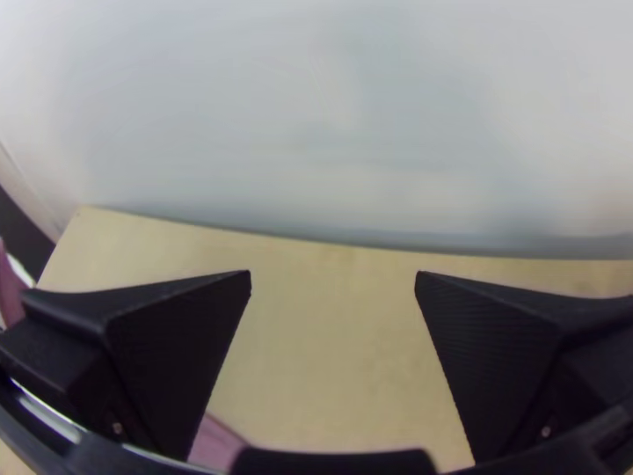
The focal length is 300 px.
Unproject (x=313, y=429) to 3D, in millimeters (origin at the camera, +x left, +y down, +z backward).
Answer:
(6, 180, -240)

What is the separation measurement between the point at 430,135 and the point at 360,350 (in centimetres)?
21.2

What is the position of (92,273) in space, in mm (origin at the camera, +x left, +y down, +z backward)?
(365, 70, -392)

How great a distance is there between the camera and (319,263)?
13.32 inches

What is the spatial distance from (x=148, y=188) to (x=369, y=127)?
13.55 inches

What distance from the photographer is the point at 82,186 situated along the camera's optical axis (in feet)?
1.52

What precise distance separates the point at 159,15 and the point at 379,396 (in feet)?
1.33

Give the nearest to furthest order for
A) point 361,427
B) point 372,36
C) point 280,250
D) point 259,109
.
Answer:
point 372,36 → point 361,427 → point 259,109 → point 280,250

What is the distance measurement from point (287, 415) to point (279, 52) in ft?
1.06

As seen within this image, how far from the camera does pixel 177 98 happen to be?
271 mm

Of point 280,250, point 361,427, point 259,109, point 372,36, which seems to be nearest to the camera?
point 372,36

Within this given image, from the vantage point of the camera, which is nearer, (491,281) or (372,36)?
(372,36)

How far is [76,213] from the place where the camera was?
0.49m

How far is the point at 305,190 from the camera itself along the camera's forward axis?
33.9 cm

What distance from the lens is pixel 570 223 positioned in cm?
28.4

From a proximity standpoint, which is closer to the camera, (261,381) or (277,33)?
(277,33)

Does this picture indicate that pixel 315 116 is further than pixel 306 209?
No

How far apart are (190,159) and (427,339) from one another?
1.095 feet

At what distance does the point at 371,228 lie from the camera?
361mm

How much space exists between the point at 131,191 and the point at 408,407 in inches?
19.09

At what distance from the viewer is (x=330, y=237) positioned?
38.1 centimetres

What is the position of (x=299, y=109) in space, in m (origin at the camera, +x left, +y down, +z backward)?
(0.017, -0.115, -0.257)

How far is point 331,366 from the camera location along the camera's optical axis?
0.27 metres
